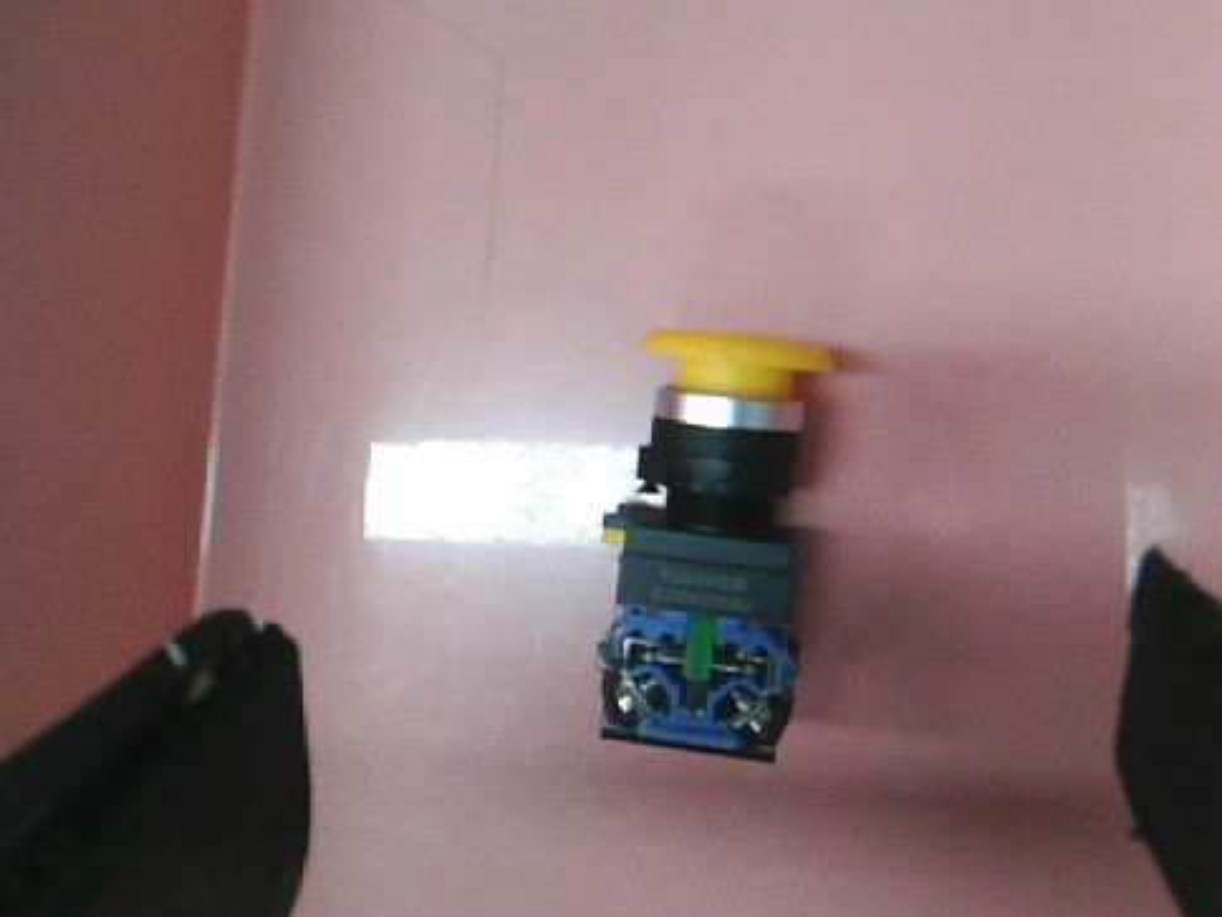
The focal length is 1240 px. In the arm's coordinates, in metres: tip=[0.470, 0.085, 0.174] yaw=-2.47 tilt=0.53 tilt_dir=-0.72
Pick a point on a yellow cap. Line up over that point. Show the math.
Yellow cap: at (718, 362)
Spot straight below the gripper: (770, 626)
Gap right in the picture ≈ -0.008 m
Gap up in the picture ≈ 0.048 m
Picture right, in the arm's axes = (cos(yaw), sin(yaw)) = (cos(-2.47), sin(-2.47)) = (-0.783, -0.622)
Picture up, in the arm's axes = (-sin(yaw), cos(yaw)) = (0.622, -0.783)
Move = gap right × picture right + gap up × picture up = -0.008 × (-0.783, -0.622) + 0.048 × (0.622, -0.783) = (0.036, -0.033) m
Target = tip + move = (0.470, 0.085) + (0.036, -0.033) = (0.506, 0.052) m
Length of the move = √(0.036² + (-0.033)²) = 0.049 m
Lined up already (within 0.02 m)? 0.049 ≥ 0.02, so no
